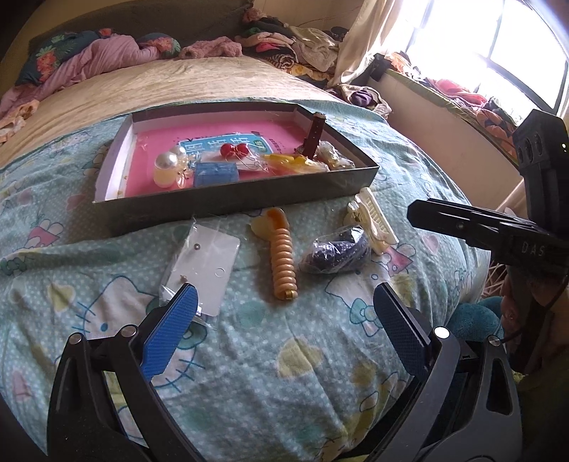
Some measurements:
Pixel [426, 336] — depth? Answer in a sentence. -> Along the camera's viewing axis, pixel [426, 336] is 63 millimeters out.
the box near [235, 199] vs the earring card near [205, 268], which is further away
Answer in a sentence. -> Comparing the box near [235, 199] with the earring card near [205, 268], the object at greater depth is the box.
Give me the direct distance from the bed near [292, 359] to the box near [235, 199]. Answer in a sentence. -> Between the bed near [292, 359] and the box near [235, 199], the distance is 133 millimeters.
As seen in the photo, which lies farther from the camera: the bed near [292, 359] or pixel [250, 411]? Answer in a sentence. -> Of the bed near [292, 359] and pixel [250, 411], the one with the larger depth is the bed near [292, 359].
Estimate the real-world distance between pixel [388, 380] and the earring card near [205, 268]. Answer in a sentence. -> The segment joining pixel [388, 380] and the earring card near [205, 268] has a length of 169 millimeters.
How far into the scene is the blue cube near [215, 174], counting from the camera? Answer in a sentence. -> Relative to the camera, the blue cube near [215, 174] sits at a depth of 184 millimeters.
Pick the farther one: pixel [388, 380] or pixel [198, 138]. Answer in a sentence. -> Between pixel [388, 380] and pixel [198, 138], the object deeper in the scene is pixel [198, 138].
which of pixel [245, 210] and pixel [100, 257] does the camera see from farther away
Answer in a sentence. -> Checking pixel [245, 210] against pixel [100, 257], the farther from the camera turns out to be pixel [245, 210].
